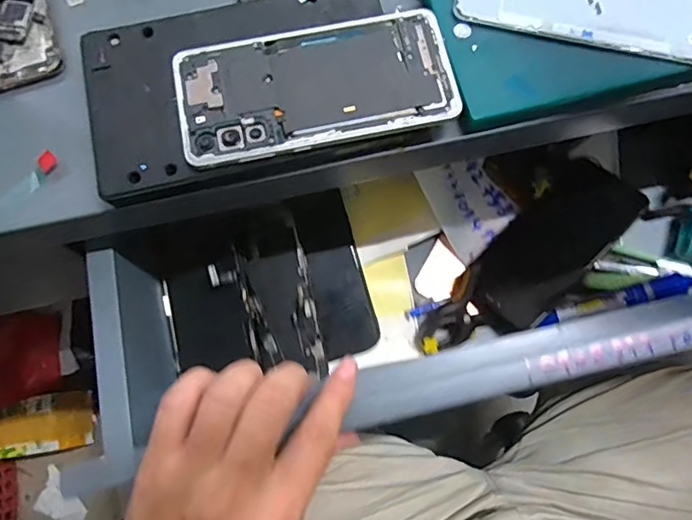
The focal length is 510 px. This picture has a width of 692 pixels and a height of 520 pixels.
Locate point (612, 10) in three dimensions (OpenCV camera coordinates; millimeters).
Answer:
(160, -149, 301)

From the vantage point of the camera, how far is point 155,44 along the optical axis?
1.006ft

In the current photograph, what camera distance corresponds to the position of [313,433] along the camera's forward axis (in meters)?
0.272

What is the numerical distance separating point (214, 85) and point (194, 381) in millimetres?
163

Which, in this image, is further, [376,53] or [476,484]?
[476,484]

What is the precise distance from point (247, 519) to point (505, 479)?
13.10 inches

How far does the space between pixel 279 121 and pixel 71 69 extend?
14.0 cm

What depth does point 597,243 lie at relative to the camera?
1.413 ft

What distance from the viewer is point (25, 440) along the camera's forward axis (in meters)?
0.885

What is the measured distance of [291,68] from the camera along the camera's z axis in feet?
0.956

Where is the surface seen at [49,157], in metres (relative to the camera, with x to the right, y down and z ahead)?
(-0.169, -0.058, 0.298)

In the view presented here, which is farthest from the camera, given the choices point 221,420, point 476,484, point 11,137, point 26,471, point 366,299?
point 26,471

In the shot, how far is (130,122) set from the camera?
0.290m

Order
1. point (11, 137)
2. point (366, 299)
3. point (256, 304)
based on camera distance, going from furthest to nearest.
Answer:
point (366, 299), point (256, 304), point (11, 137)

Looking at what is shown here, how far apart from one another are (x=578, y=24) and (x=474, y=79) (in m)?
0.074

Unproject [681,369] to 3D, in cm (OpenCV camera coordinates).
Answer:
(30.3, 9.9, 45.4)

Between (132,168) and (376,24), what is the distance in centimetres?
16.1

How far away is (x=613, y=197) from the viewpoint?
1.419ft

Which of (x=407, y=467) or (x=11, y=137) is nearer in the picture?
(x=11, y=137)

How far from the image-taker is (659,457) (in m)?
0.443

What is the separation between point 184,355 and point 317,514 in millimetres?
174

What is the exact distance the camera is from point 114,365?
1.051ft

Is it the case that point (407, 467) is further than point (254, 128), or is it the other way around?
point (407, 467)
